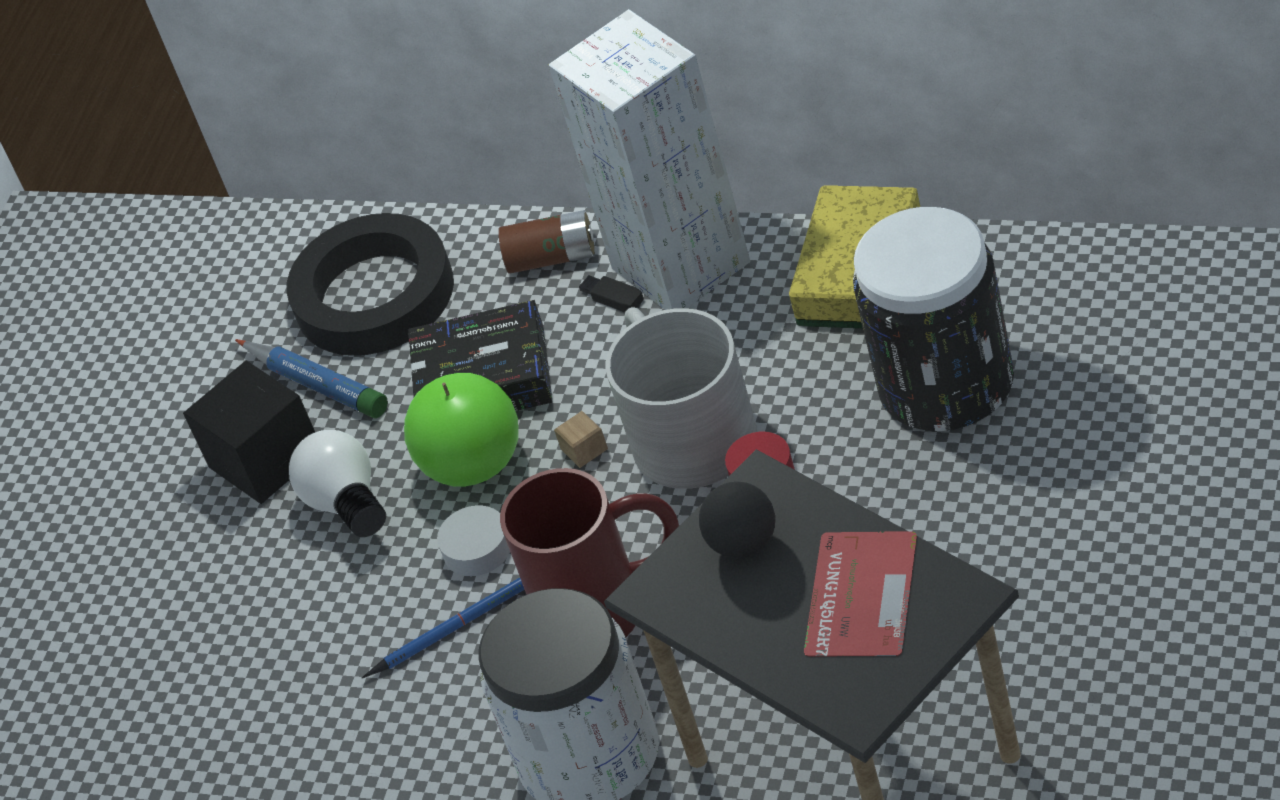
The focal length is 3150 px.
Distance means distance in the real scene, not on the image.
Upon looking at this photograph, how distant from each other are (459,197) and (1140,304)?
80.1cm

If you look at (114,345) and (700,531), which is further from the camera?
(114,345)

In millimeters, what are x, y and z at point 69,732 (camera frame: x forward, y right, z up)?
(1988, -360, -210)

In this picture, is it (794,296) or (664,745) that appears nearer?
(664,745)

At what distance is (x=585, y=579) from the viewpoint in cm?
189.2

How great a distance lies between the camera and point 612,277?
2160 mm

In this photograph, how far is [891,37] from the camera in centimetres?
240.7

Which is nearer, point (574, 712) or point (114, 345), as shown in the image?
point (574, 712)

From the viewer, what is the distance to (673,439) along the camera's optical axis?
1980 millimetres

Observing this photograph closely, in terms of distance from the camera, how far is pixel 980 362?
6.431ft

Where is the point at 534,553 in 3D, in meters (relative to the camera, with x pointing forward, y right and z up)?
(1.873, -0.063, -0.091)

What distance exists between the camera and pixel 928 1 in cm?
236.9

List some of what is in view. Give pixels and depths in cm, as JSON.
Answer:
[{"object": "bulb", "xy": [337, 480], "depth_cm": 202.7}, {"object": "plug", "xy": [612, 293], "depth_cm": 213.5}]

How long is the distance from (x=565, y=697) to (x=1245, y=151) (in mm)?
878

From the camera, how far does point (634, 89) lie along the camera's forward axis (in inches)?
78.45

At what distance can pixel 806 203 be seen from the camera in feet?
8.434

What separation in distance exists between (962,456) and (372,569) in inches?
15.16

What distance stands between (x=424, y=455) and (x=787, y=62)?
1.921 feet
